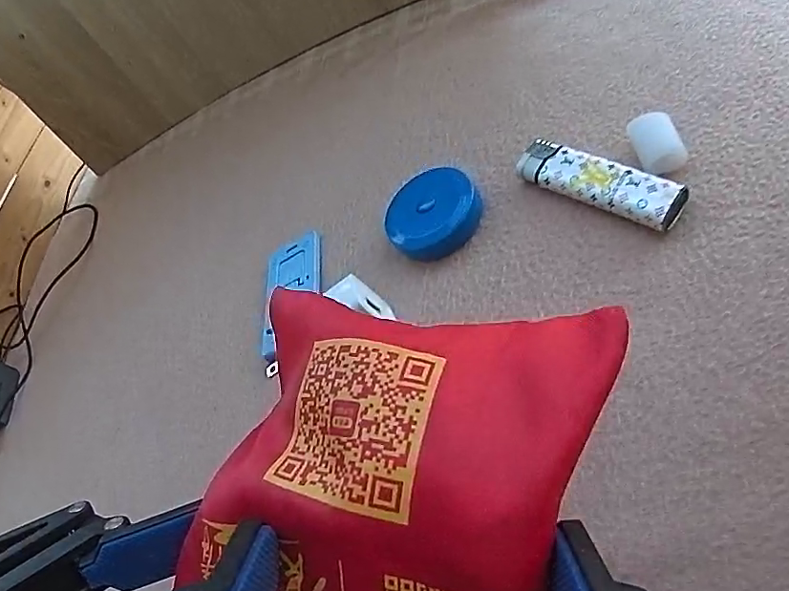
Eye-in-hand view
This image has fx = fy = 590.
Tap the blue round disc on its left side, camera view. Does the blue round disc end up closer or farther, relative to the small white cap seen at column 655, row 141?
closer

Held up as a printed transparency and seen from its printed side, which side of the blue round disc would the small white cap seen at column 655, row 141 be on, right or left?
right

